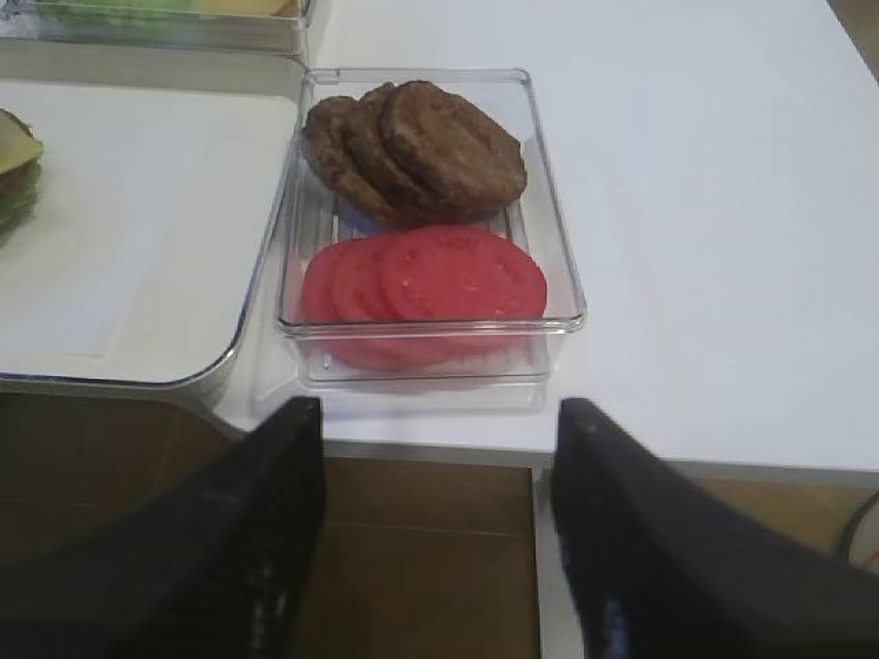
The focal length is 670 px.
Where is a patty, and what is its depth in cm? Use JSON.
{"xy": [437, 136], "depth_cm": 35.9}
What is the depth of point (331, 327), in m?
0.28
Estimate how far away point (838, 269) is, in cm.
37.8
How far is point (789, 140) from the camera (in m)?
0.45
